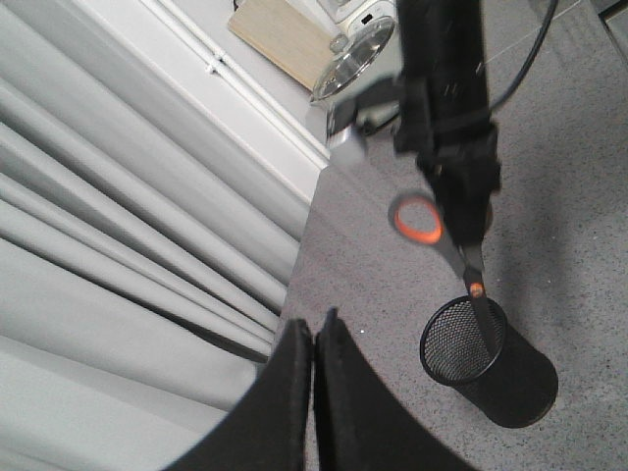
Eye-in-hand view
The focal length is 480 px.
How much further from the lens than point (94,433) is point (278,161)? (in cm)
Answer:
~48 cm
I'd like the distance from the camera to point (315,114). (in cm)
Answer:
~117 cm
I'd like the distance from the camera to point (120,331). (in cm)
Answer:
~68 cm
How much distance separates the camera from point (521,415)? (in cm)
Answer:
~43 cm
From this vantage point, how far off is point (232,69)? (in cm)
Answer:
~104 cm
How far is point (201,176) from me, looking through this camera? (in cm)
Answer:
~91 cm
